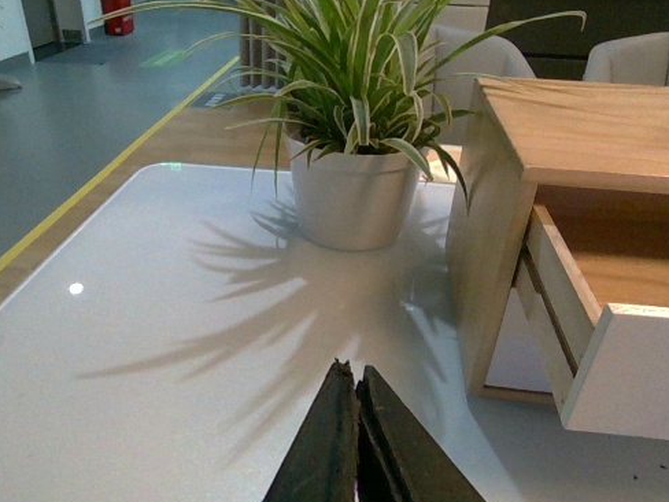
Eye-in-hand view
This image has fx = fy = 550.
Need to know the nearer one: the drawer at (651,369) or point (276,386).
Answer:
Looks like the drawer at (651,369).
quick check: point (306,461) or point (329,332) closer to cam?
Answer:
Closer: point (306,461)
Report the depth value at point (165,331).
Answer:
Estimated at 21.0 inches.
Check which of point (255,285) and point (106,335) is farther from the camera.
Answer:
Point (255,285) is further.
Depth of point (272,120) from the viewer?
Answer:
Approximately 25.0 inches.
